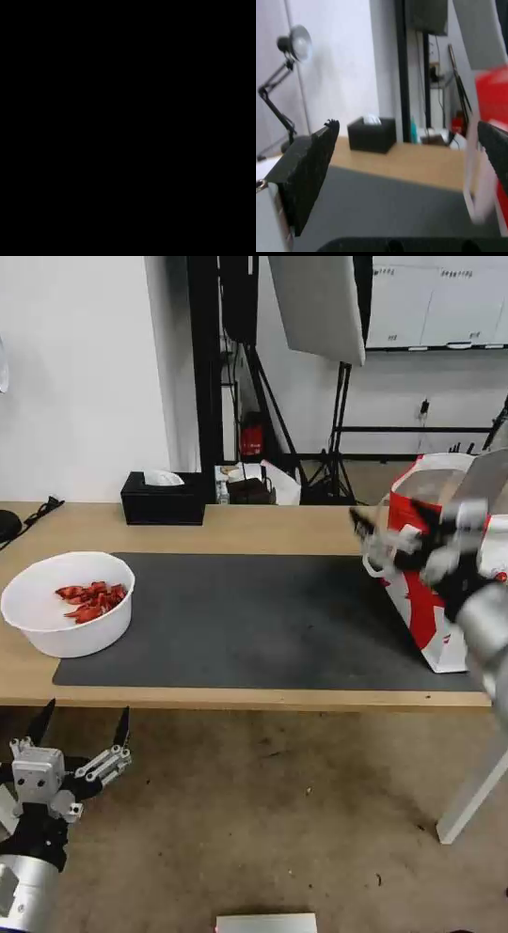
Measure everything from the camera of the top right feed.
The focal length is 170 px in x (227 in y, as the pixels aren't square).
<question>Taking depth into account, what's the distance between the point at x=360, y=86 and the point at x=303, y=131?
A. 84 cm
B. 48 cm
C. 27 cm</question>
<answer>B.</answer>
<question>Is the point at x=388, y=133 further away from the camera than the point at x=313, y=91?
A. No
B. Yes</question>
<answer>A.</answer>
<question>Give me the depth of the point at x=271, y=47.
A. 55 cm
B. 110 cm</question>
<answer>B.</answer>
